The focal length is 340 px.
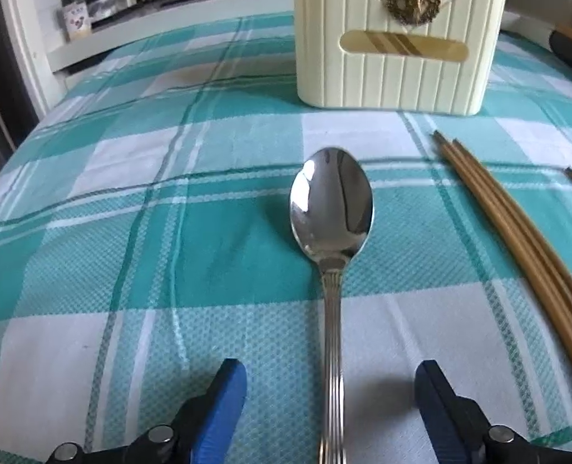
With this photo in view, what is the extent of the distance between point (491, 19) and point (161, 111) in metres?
0.285

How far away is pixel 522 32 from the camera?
20.95 inches

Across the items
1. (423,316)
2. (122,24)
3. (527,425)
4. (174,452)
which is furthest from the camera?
(122,24)

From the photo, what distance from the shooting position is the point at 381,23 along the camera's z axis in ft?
0.672

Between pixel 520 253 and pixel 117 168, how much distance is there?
0.266 metres

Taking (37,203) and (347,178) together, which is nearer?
(347,178)

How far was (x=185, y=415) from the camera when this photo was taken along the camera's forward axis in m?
0.079

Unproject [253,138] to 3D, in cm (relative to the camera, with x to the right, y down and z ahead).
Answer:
(-2.4, -6.6, 23.6)

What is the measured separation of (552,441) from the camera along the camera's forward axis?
0.082m

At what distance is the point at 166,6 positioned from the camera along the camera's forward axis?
0.599 metres

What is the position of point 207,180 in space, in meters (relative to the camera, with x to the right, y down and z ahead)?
(-0.048, -0.032, 0.207)

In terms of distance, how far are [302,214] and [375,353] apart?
0.073 meters

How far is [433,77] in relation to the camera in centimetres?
23.0

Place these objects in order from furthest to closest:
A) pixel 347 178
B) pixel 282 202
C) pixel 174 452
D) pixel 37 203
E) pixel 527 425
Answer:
1. pixel 37 203
2. pixel 282 202
3. pixel 347 178
4. pixel 527 425
5. pixel 174 452

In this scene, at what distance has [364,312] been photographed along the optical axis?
0.134 m

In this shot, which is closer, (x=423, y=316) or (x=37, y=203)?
(x=423, y=316)

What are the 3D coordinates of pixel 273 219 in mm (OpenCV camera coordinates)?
(-6, -7, 177)

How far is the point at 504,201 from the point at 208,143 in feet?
0.650

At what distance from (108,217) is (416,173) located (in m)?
0.189

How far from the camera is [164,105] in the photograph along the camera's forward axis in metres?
0.303

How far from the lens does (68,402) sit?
0.114m

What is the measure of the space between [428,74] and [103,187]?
25.1 cm

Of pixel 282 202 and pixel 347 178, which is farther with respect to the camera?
pixel 282 202
